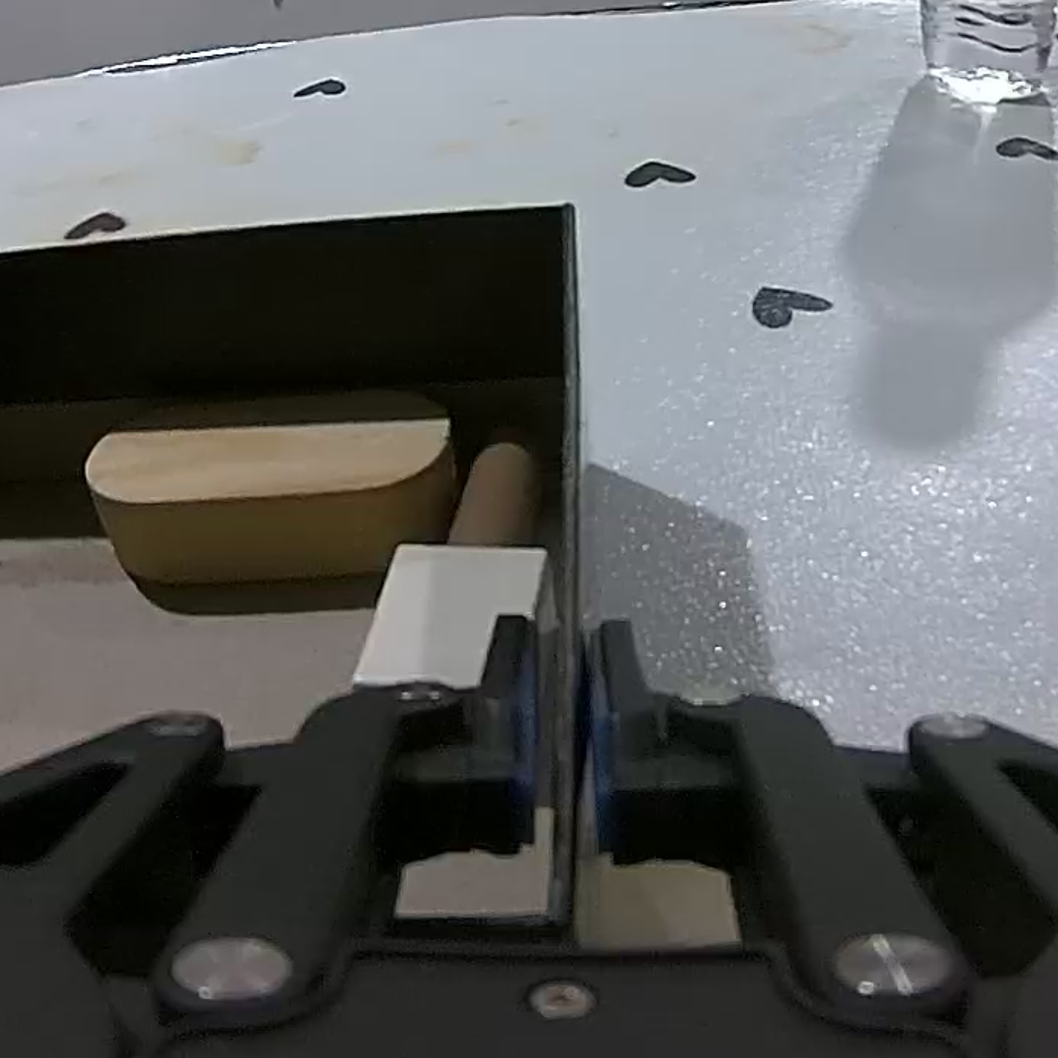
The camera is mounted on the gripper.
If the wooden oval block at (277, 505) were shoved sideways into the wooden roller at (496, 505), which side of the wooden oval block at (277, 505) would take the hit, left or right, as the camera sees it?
Right
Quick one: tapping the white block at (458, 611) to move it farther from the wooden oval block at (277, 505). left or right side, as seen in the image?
Left
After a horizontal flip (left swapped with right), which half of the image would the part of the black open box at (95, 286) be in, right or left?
Right
